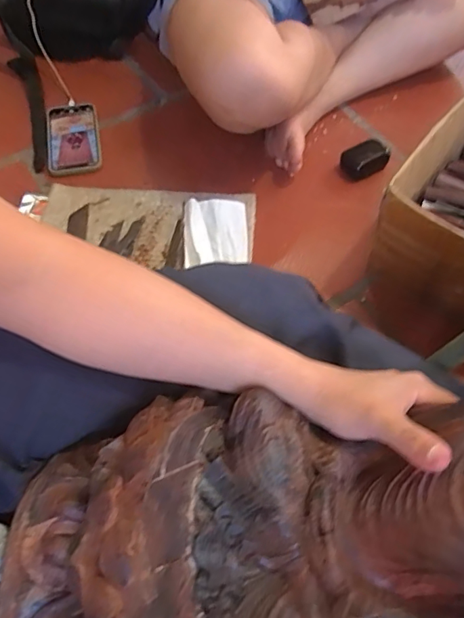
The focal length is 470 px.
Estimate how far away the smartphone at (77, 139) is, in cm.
77.8
